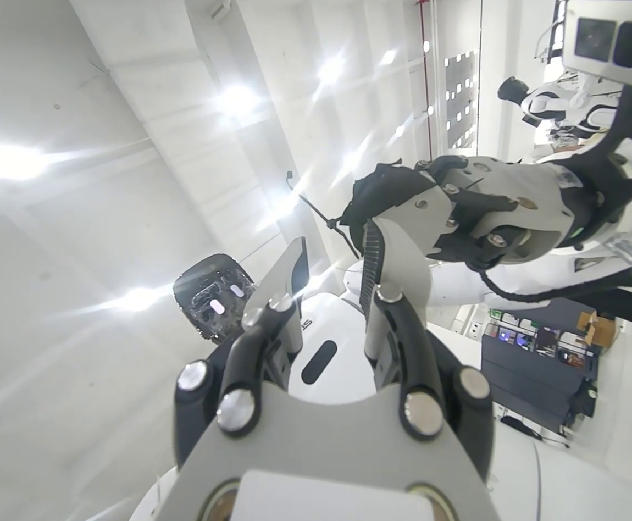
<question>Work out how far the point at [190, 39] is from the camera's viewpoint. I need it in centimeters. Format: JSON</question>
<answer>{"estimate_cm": 367}</answer>
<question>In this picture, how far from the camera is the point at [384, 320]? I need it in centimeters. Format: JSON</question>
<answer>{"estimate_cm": 8}</answer>
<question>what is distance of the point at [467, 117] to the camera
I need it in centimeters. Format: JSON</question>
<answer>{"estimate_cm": 636}</answer>
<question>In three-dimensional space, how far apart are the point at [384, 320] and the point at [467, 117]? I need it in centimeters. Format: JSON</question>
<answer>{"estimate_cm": 869}</answer>
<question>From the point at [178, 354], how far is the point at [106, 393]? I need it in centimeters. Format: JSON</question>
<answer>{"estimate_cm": 88}</answer>
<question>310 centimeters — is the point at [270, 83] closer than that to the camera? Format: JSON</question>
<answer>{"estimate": false}</answer>
